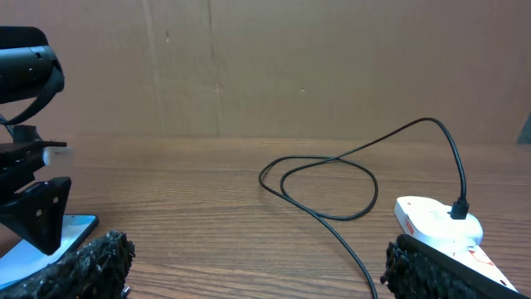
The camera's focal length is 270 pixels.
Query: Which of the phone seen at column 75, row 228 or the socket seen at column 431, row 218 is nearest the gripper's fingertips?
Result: socket
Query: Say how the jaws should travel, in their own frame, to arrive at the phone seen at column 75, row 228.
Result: left 25.2 cm, down 17.4 cm and forward 20.6 cm
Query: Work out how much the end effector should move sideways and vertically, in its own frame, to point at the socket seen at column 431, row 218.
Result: right 18.6 cm and down 12.1 cm
